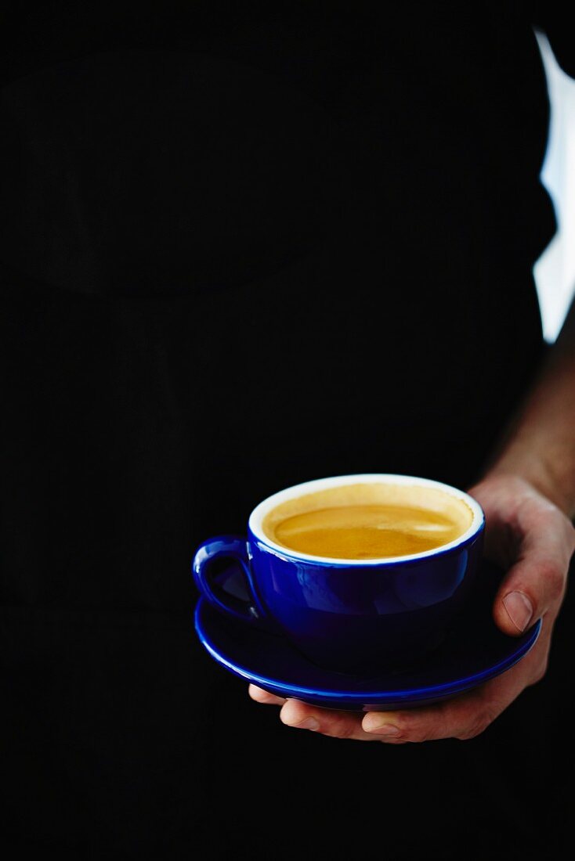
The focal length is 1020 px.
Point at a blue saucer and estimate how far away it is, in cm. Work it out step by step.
Pixel: (378, 691)
Edge pixels: (218, 663), (529, 650)
Span in pixels = √((529 − 218)² + (663 − 650)²) = 311 px
Physical span ≈ 13.5 cm
Distance = focal length × physical span ÷ span in pixels = 1020 × 13.5 ÷ 311 = 44.3 cm
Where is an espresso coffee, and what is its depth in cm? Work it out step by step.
Pixel: (367, 521)
Edge pixels: (262, 526), (472, 516)
Span in pixels = √((472 − 262)² + (526 − 516)²) = 210 px
Physical span ≈ 10.0 cm
Distance = focal length × physical span ÷ span in pixels = 1020 × 10.0 ÷ 210 = 48.6 cm
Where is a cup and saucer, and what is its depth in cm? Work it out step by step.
Pixel: (342, 594)
Edge pixels: (197, 602), (539, 628)
Span in pixels = √((539 − 197)² + (628 − 602)²) = 343 px
Physical span ≈ 14.8 cm
Distance = focal length × physical span ÷ span in pixels = 1020 × 14.8 ÷ 343 = 44.0 cm
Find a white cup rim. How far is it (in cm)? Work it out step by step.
Pixel: (362, 480)
Edge pixels: (248, 521), (482, 514)
Span in pixels = √((482 − 248)² + (521 − 514)²) = 234 px
Physical span ≈ 11.1 cm
Distance = focal length × physical span ÷ span in pixels = 1020 × 11.1 ÷ 234 = 48.4 cm
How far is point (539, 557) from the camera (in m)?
0.45
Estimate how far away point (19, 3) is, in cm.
46.3
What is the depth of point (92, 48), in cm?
46.2
